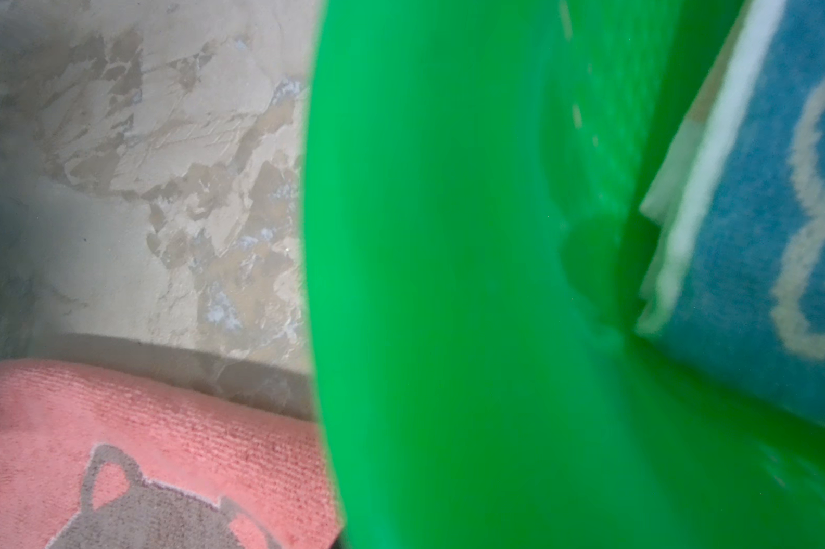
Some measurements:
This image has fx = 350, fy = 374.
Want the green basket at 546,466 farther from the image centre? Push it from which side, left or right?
Left.
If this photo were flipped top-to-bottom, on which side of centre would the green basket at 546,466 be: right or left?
Right.
